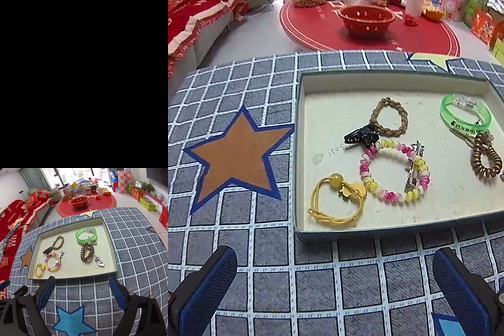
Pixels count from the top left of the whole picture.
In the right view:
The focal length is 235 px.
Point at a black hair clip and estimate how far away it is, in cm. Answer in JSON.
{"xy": [361, 138], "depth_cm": 24.6}
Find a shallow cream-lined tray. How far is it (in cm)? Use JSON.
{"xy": [407, 227], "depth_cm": 17.9}
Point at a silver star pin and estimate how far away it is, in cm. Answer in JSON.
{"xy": [414, 168], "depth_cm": 22.8}
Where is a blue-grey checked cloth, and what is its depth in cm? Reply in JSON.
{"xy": [331, 300], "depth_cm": 17.9}
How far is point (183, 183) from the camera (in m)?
0.242
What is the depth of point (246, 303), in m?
0.177
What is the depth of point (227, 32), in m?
1.665
